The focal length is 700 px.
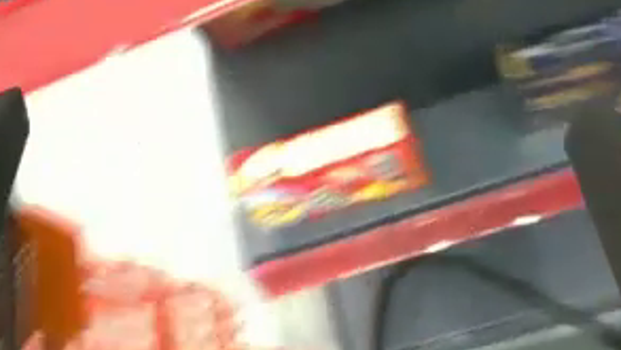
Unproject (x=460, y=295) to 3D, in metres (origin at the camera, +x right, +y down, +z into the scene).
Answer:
(0.242, 0.197, 1.166)

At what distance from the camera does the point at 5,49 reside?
10.99 inches

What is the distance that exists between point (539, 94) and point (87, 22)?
1.467ft

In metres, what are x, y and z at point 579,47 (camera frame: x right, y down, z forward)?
(0.211, -0.101, 0.568)

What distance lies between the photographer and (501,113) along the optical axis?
0.680 m

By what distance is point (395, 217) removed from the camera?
715mm

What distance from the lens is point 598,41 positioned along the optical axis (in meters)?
0.566

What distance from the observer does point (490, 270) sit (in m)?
1.165

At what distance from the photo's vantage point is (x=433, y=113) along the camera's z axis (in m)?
0.693

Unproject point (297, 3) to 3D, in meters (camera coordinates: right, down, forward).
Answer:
(-0.015, -0.187, 0.753)

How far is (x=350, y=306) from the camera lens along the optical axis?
1208mm

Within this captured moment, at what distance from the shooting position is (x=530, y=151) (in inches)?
26.18

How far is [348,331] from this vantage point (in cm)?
119.5
